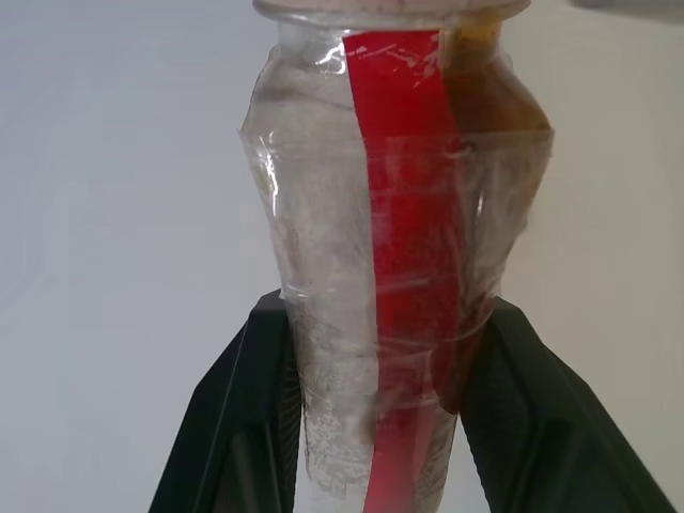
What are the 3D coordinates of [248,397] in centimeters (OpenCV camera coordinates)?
(-1.4, 2.1, 6.3)

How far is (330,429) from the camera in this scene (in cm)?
8.1

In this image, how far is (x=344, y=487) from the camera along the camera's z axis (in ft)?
0.29

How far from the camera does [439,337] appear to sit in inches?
2.71

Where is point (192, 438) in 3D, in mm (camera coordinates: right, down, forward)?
(-22, 26, 61)

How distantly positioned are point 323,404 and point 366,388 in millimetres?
10

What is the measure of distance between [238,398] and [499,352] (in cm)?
4.1

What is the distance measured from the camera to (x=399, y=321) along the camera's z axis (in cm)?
6.7

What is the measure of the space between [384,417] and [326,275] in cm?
3.0

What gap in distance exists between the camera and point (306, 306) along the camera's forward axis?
71mm

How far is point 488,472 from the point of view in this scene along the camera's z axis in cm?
7.1

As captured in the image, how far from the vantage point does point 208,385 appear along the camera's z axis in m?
0.07

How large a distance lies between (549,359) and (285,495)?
1.89 inches

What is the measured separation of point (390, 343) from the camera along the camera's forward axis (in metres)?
0.07

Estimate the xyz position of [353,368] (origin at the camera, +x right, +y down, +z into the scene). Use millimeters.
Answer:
(2, 19, 72)

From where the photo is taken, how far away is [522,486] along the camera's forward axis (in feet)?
0.22
